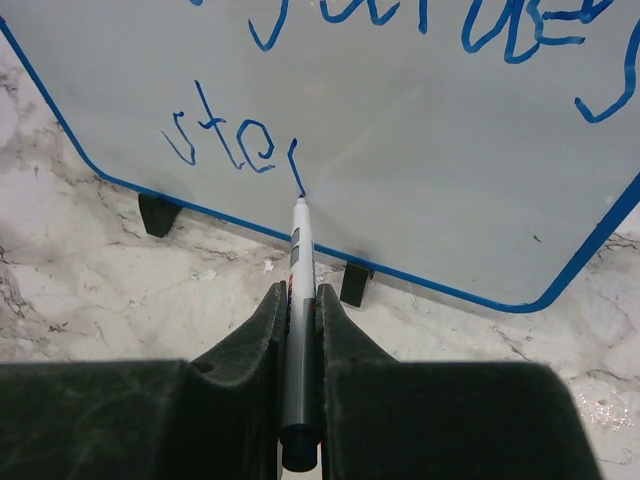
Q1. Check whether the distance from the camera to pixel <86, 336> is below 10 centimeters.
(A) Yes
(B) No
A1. (B) No

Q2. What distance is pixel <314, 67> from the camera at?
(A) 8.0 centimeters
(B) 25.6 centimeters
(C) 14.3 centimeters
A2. (C) 14.3 centimeters

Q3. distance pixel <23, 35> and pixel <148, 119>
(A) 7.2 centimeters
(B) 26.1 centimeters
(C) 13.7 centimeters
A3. (A) 7.2 centimeters

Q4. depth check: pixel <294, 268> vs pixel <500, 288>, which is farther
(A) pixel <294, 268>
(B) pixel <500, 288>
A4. (B) pixel <500, 288>

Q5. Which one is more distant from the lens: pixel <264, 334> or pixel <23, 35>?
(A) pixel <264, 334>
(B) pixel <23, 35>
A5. (B) pixel <23, 35>

